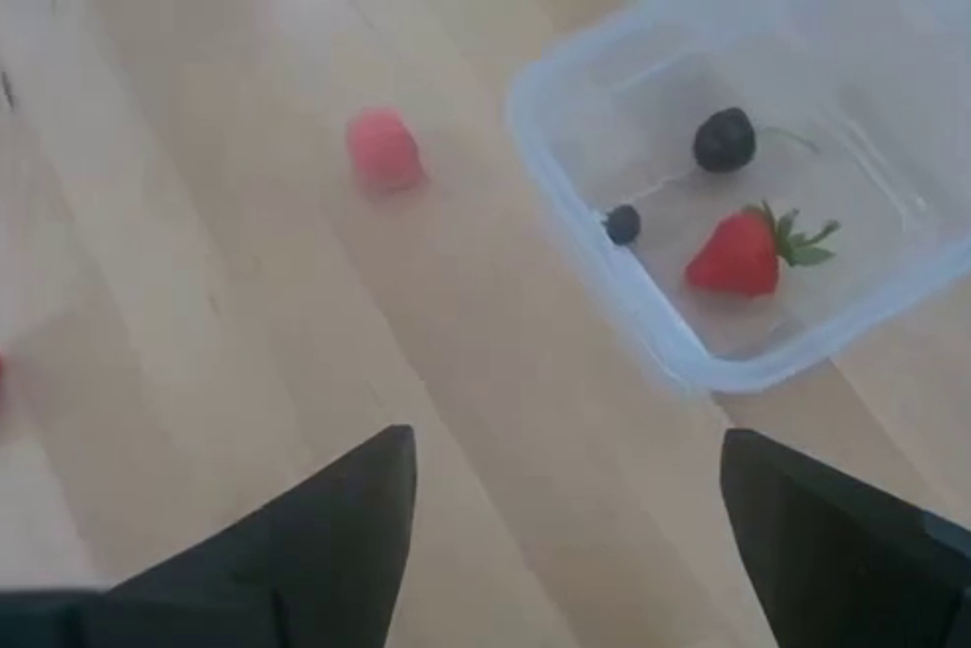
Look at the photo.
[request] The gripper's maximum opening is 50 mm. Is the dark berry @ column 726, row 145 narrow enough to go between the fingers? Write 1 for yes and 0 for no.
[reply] 1
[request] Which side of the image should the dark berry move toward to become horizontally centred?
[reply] left
